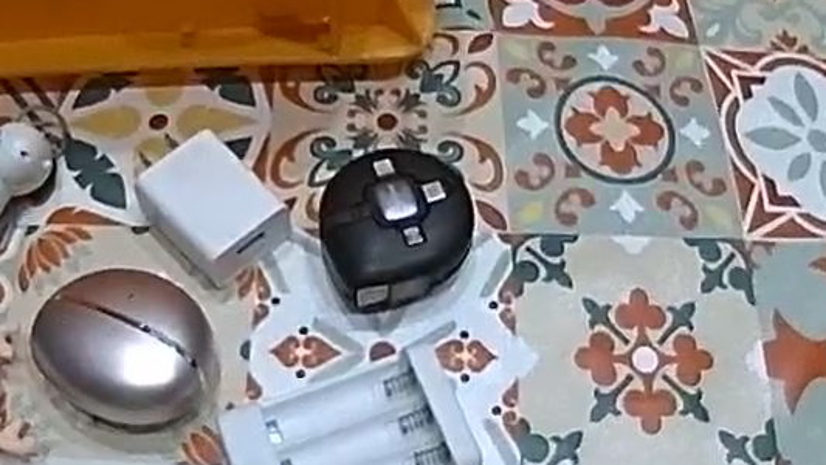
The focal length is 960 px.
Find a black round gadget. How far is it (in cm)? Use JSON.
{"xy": [399, 227], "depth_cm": 32.1}
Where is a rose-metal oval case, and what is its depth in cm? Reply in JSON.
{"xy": [120, 366], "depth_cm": 30.1}
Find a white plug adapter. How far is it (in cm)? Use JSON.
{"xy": [220, 211], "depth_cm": 33.4}
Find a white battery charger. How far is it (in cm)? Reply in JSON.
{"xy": [360, 444], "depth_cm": 30.6}
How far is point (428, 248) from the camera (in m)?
0.32
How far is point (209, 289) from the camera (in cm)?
34.5
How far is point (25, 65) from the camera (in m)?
0.39
